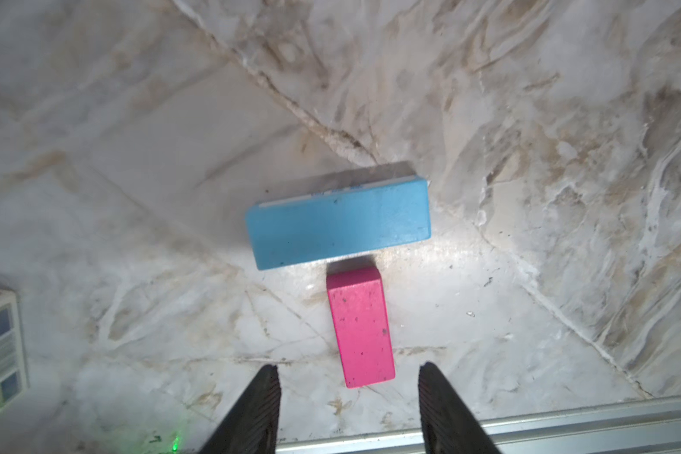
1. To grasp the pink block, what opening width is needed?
My estimate is 2.8 centimetres.
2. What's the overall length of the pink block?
Roughly 6.1 centimetres.
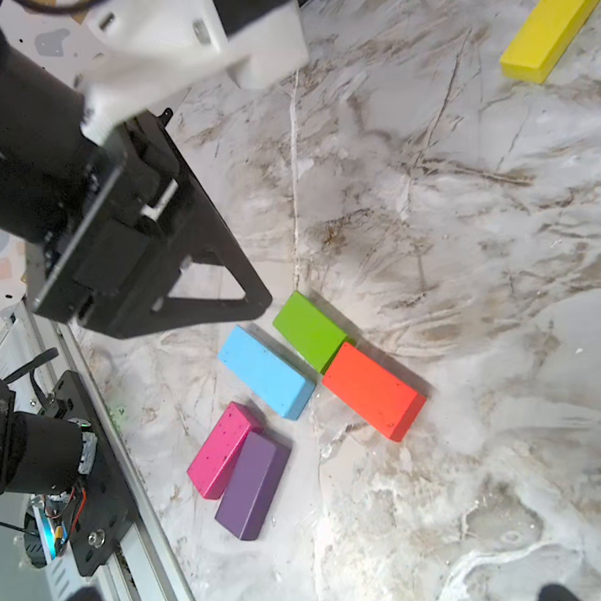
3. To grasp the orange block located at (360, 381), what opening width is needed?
My estimate is 2.9 centimetres.
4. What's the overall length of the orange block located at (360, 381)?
Roughly 6.2 centimetres.
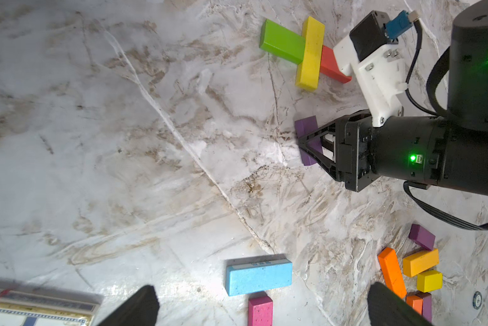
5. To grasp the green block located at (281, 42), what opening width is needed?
My estimate is 3.4 centimetres.
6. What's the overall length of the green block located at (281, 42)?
Roughly 6.3 centimetres.
